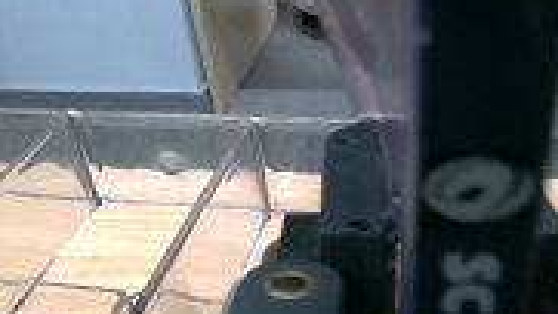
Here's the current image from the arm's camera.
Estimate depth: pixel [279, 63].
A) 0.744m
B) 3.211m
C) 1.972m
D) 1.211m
C
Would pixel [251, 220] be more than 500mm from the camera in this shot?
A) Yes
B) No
B
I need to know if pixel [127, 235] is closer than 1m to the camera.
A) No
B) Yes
B
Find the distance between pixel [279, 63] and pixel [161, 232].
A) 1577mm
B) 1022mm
A
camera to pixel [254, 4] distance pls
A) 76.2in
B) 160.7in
A
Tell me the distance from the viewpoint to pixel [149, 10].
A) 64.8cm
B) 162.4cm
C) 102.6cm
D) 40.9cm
B
